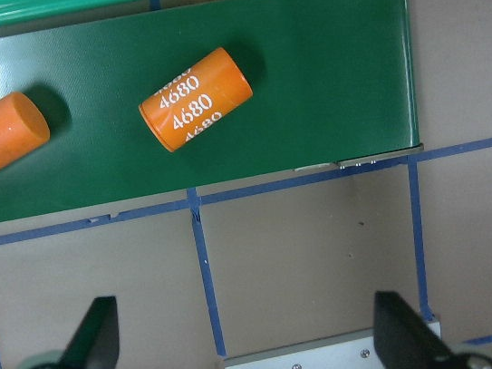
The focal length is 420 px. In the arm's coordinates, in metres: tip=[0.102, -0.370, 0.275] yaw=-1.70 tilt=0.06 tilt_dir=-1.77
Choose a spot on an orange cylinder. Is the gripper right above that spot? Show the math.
Orange cylinder: pixel (9, 128)
Where the gripper would land: (209, 177)
Gap right in the picture ≈ -0.156 m
Gap up in the picture ≈ 0.060 m
Picture right, in the arm's axes = (cos(yaw), sin(yaw)) = (cos(-1.70), sin(-1.70)) = (-0.129, -0.992)
Picture up, in the arm's axes = (-sin(yaw), cos(yaw)) = (0.992, -0.129)
Move = gap right × picture right + gap up × picture up = -0.156 × (-0.129, -0.992) + 0.060 × (0.992, -0.129) = (0.080, 0.147) m
New position = tip + move = (0.102, -0.370) + (0.080, 0.147) = (0.182, -0.223) m
Distance to move = √(0.080² + 0.147²) = 0.167 m
Lined up (within 0.02 m)? 0.167 ≥ 0.02, so no
